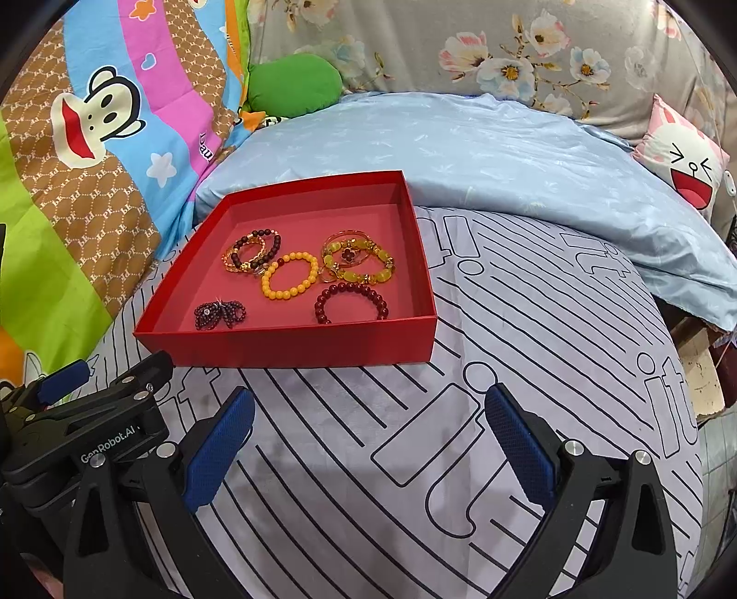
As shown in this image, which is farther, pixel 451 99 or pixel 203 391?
pixel 451 99

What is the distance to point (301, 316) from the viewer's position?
0.791 feet

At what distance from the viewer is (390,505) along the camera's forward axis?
0.138 meters

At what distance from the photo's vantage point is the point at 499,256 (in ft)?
0.893

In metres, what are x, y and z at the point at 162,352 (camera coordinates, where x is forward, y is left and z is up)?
(0.134, 0.121, -0.025)

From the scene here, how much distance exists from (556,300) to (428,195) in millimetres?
204

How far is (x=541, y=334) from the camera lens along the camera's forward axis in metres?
0.205

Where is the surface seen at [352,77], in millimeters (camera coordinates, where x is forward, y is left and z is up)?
(812, 66, 879)

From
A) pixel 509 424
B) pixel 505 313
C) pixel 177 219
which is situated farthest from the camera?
pixel 177 219

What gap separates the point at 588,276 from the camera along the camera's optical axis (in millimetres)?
244

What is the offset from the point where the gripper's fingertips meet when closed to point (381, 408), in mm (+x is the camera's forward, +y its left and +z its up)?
(51, -7, -28)

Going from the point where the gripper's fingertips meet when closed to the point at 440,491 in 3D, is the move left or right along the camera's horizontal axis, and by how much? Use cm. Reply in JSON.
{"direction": "right", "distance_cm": 4.0}

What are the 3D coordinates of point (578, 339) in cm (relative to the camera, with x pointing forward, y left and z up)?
(19.6, -17.8, -2.5)

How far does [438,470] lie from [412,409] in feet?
0.146

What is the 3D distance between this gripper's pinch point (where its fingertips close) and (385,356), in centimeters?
6.4

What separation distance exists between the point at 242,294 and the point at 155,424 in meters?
0.197

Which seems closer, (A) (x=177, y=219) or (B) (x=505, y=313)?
(B) (x=505, y=313)

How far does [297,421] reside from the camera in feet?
0.584

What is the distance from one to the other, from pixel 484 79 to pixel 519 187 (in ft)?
2.641

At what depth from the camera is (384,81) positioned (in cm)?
81.4

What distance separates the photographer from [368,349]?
7.31 inches

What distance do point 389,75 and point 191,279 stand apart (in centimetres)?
101.6

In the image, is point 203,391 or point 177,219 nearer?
point 203,391

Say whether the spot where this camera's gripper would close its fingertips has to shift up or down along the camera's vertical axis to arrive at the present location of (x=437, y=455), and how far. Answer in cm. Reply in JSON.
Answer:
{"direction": "down", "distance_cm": 5.2}

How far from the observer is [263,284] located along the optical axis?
10.43 inches

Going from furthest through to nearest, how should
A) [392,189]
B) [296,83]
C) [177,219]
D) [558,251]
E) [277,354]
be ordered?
[296,83], [177,219], [392,189], [558,251], [277,354]

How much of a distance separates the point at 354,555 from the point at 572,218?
425 mm
